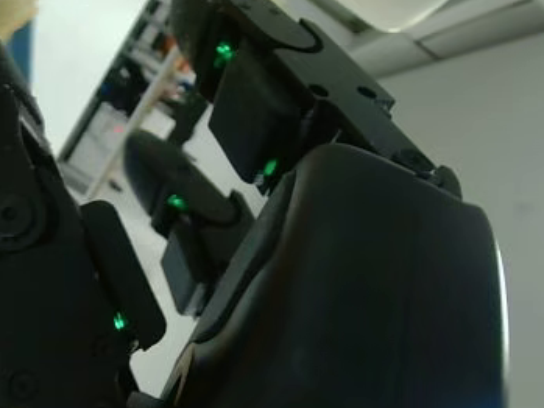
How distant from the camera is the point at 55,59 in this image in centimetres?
34.4

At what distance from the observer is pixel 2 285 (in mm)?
63

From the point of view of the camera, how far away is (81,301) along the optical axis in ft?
0.216

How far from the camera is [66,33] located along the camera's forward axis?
33.5cm

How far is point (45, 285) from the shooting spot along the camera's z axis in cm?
6.5

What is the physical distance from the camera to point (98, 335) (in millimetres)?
65

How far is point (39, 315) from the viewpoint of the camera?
6.3cm
